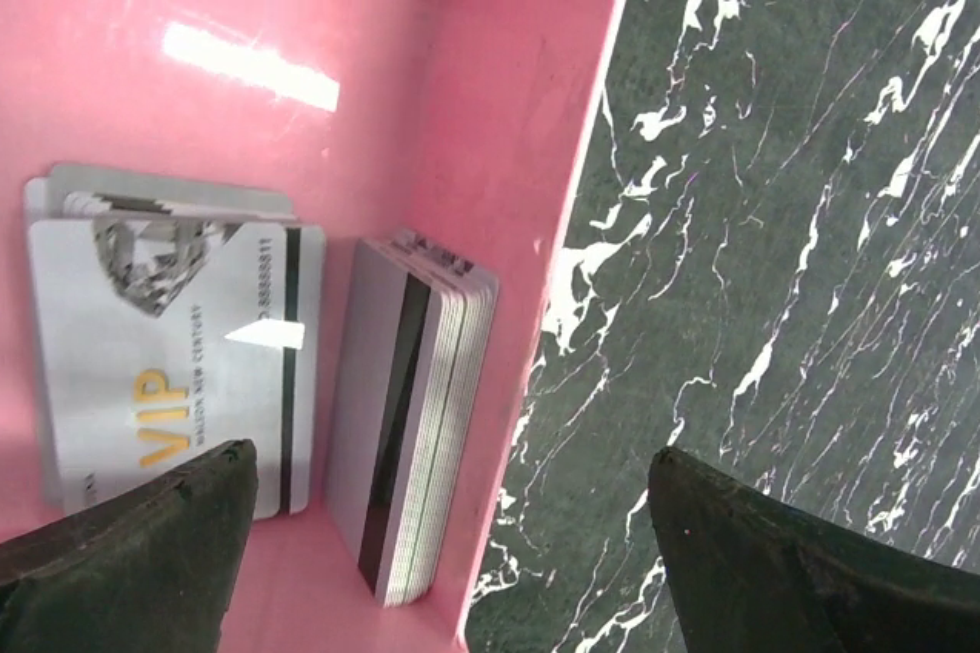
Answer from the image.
Estimate the distance from the fingertips to the pink tray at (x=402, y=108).
A. 1cm
B. 2cm
C. 4cm
D. 9cm
D. 9cm
